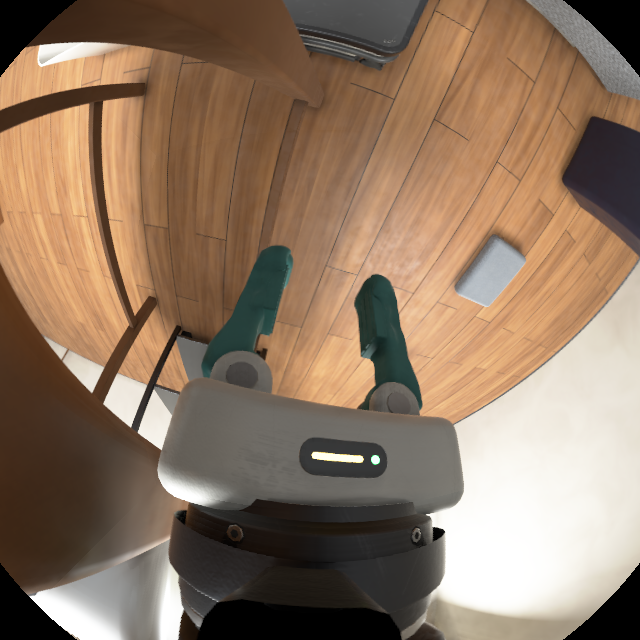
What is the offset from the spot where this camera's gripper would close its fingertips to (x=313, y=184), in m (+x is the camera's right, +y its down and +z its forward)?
(-0.023, -0.400, 0.550)

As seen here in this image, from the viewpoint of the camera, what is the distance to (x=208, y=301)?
1.063 metres

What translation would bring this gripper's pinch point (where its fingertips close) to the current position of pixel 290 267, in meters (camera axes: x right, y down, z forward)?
(-0.017, -0.003, -0.013)

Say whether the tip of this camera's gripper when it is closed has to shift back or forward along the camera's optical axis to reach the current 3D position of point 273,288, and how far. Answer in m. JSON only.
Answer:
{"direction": "back", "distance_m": 0.028}

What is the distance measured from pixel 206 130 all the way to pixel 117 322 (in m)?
1.385

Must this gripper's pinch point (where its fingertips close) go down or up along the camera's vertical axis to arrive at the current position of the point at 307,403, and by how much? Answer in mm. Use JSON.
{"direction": "down", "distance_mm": 39}

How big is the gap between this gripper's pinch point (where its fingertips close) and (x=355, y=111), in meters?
0.679

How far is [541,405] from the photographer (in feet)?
4.156

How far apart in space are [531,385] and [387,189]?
77.89 inches

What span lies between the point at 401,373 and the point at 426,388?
1.714m

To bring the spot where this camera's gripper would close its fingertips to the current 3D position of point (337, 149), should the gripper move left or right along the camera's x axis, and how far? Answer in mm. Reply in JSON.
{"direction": "right", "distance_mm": 48}

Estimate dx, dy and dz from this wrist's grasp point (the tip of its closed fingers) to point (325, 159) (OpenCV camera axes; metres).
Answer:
(0.013, -0.455, 0.489)

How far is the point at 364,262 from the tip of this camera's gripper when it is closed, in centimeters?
79.4

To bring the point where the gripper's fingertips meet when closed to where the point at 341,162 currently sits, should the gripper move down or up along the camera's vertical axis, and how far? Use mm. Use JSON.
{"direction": "up", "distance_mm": 448}

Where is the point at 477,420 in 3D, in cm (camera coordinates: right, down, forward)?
(156.5, 99.8, 190.9)

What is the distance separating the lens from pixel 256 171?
0.641 meters

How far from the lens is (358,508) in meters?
0.033

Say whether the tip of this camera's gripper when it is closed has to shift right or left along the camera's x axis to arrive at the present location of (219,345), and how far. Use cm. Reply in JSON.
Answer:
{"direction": "left", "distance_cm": 3.4}

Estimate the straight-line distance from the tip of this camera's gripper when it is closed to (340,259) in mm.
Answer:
781

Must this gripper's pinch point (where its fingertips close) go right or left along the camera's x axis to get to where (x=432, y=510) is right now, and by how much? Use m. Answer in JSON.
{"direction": "right", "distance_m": 0.024}
